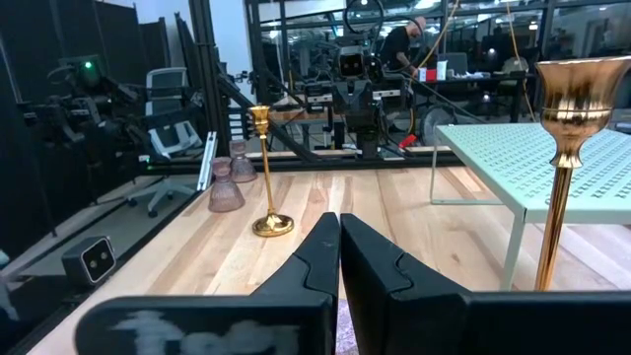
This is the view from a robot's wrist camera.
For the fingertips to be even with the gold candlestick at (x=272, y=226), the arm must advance 35 centimeters.
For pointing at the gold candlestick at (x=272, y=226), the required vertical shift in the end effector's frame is down.
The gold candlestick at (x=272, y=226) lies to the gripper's left.
